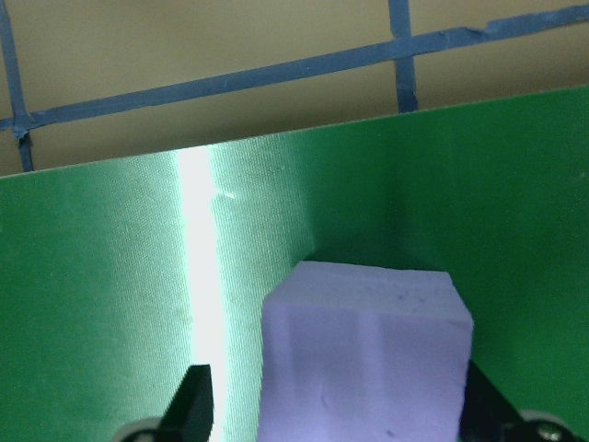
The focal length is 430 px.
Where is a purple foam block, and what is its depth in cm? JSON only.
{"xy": [366, 344], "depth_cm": 13.1}
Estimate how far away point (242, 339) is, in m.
0.191
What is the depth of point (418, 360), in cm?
12.8
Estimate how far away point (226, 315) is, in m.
0.191
